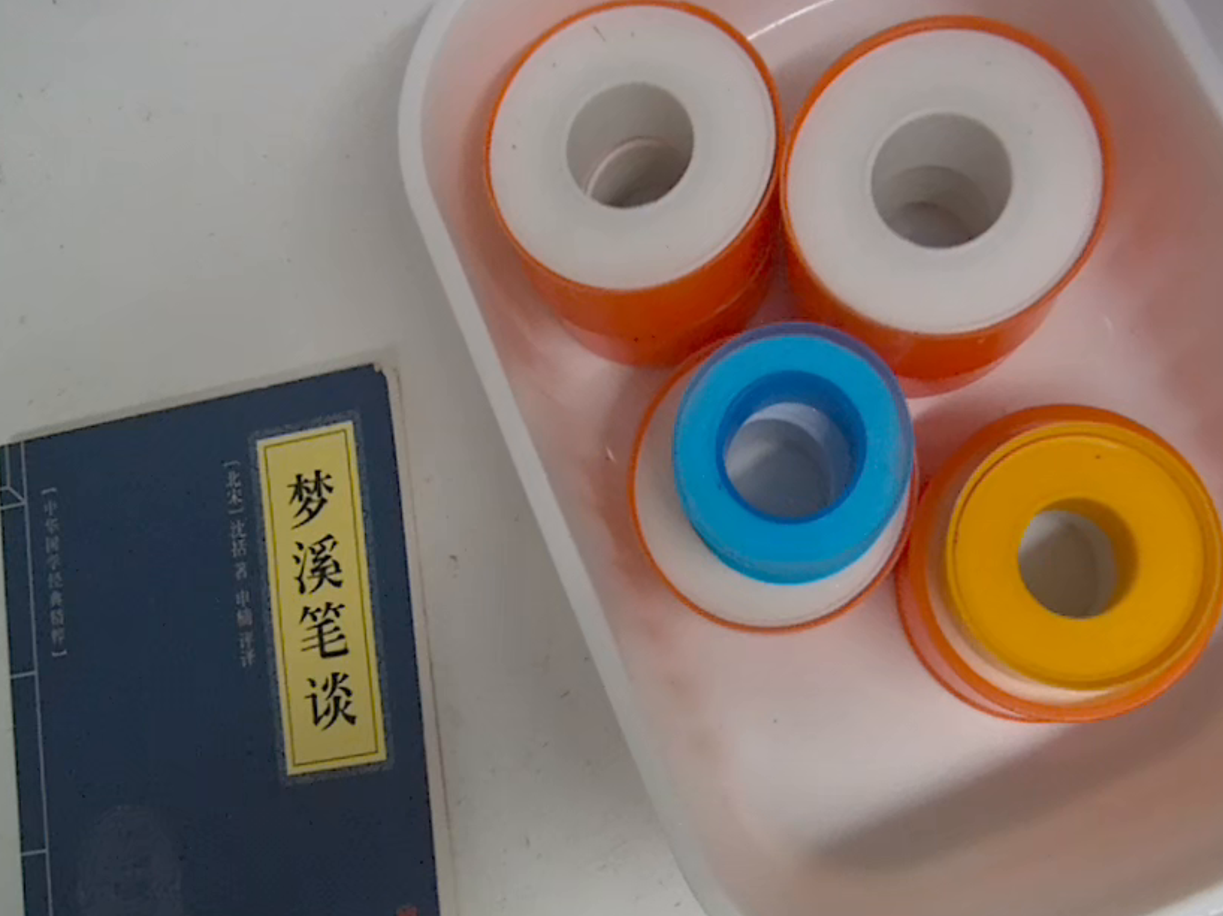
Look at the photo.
The breadth of the blue roll located at (791,420) is about 54mm.
The navy booklet located at (213,599) is at a depth of 290mm.
The range from the camera to the blue roll located at (791,420) is 243mm.
